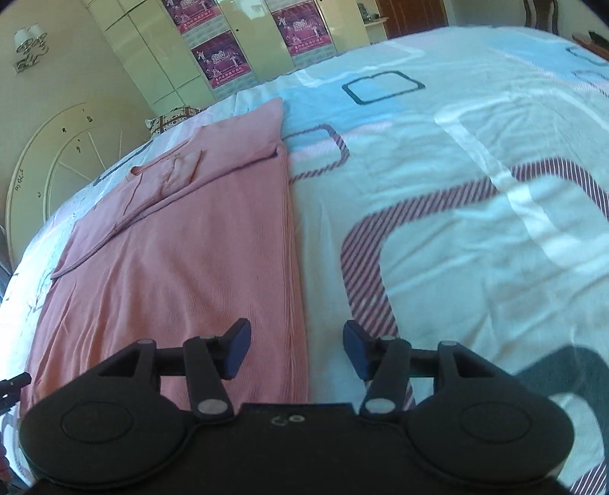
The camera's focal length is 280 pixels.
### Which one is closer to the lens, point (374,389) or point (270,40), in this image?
point (374,389)

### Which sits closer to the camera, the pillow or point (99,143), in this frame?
point (99,143)

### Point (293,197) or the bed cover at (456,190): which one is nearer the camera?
bed cover at (456,190)

